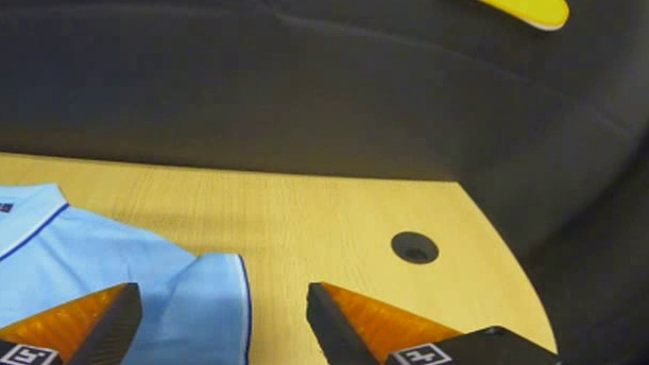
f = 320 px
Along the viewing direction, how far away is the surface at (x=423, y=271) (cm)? 31.4
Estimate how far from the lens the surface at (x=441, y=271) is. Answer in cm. 32.0
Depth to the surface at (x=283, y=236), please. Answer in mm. 304
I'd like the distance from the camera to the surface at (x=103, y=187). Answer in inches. 11.0
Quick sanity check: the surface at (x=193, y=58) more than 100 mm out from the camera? Yes.
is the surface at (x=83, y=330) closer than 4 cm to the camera No.
